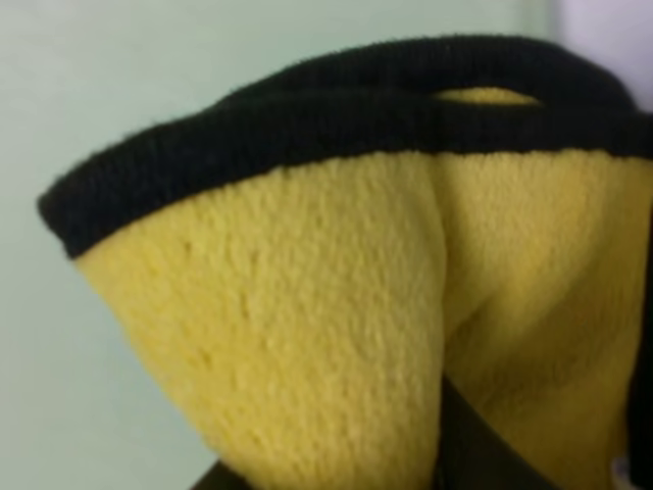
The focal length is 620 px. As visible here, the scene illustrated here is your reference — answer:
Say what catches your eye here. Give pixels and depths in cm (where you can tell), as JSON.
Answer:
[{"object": "towel", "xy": [337, 307]}, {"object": "tray", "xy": [103, 83], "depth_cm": 17.2}]

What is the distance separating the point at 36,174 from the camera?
0.181 m

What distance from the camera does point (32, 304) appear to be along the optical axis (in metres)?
0.195

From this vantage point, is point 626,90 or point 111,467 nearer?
point 626,90

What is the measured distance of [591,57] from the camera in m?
0.166

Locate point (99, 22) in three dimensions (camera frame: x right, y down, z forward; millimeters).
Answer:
(-60, -58, 167)

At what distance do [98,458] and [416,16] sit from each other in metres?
0.173

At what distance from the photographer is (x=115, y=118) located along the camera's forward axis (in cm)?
17.5

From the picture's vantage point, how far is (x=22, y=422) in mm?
209

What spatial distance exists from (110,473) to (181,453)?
26 mm

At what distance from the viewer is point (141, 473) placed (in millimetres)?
213

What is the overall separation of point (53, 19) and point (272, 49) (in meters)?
0.059

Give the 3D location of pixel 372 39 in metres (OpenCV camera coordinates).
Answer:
(0.013, -0.054, 0.166)

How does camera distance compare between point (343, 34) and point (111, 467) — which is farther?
point (111, 467)

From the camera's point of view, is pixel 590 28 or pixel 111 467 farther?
pixel 111 467

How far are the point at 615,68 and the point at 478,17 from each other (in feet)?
0.130

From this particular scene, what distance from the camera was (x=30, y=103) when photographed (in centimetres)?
17.4

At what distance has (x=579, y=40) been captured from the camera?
6.49 inches
